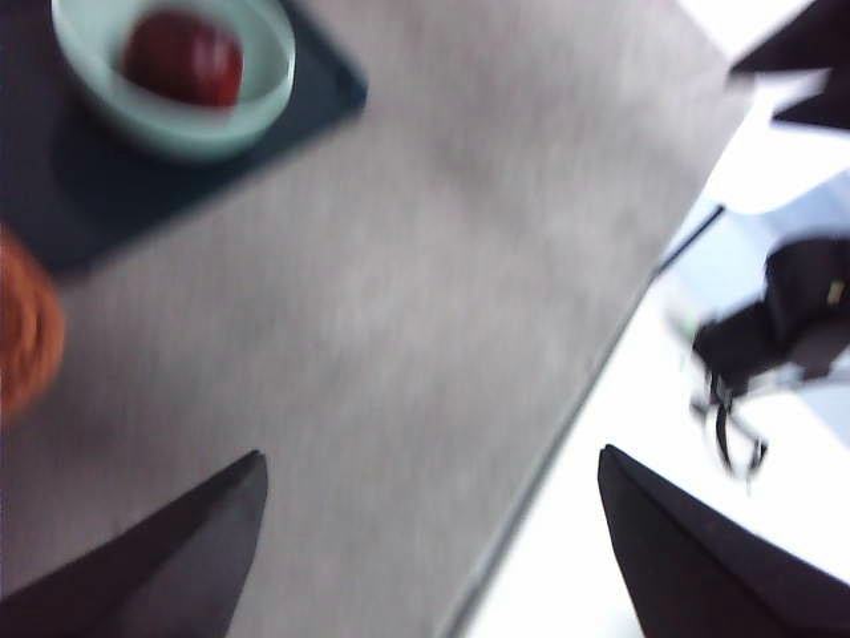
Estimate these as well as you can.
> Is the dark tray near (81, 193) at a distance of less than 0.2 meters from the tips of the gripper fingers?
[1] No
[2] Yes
[1]
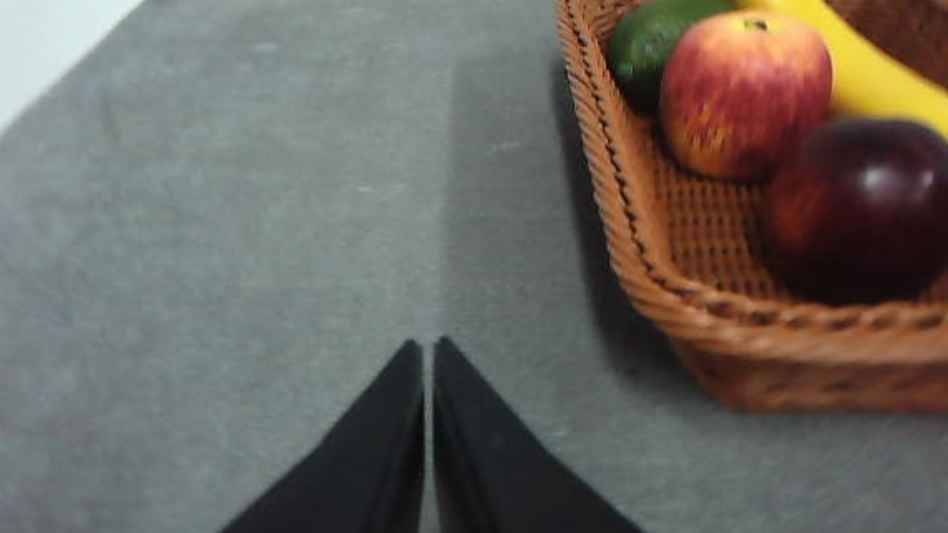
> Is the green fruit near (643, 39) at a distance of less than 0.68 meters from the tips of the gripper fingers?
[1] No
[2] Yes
[2]
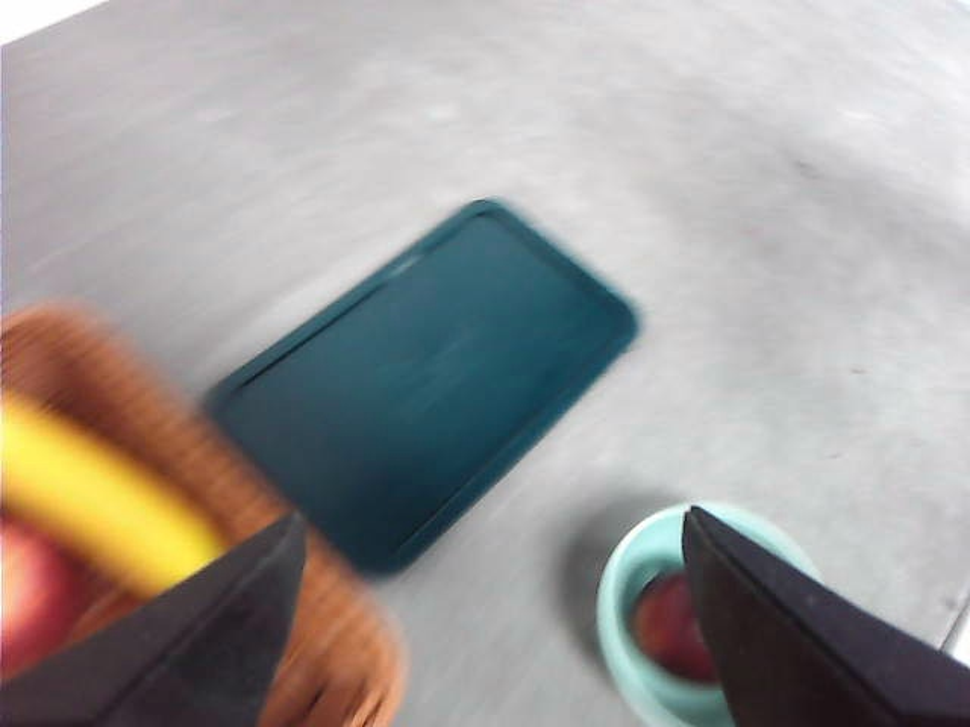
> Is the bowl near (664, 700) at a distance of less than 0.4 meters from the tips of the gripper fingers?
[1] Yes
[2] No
[1]
